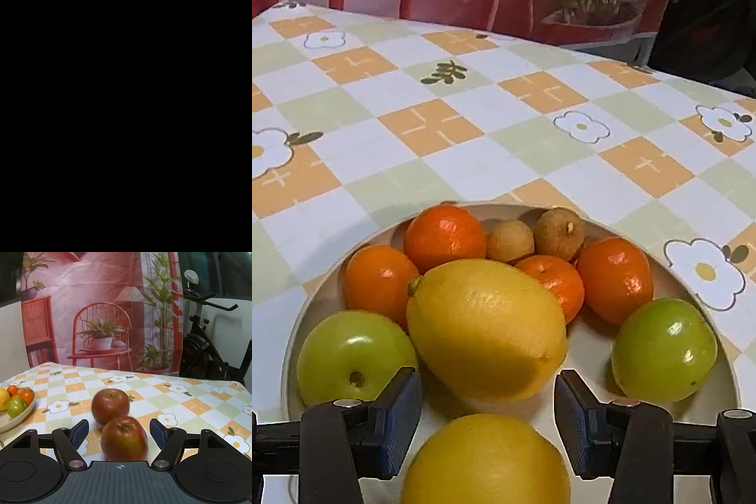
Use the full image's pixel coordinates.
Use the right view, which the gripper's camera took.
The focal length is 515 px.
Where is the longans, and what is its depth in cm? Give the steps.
Location: (553, 230)
Endpoints: (534, 226), (584, 240)
Size in pixels = sqrt((584 - 534)^2 + (240 - 226)^2) = 52 px
True size ≈ 2.5 cm
Distance = focal length * true size / size in pixels = 515 * 2.5 / 52 = 24.8 cm
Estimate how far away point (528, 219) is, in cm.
26.5
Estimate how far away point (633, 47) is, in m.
1.236
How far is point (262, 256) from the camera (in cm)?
25.4
